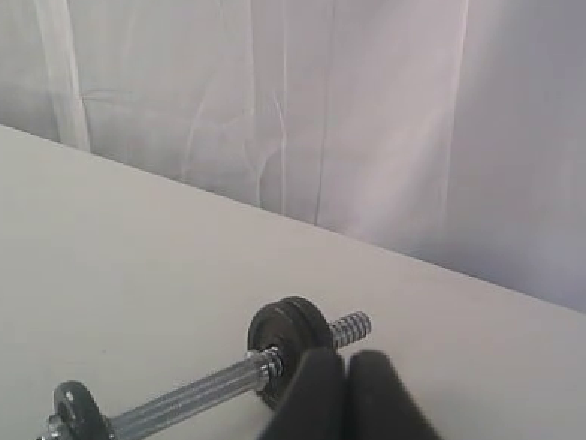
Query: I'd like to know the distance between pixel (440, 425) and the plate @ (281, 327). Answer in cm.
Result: 16.1 centimetres
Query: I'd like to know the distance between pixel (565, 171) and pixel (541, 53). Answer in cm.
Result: 11.7 centimetres
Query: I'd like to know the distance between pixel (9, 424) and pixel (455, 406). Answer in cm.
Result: 36.2 centimetres
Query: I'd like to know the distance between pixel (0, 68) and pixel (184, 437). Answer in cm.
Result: 66.2 centimetres
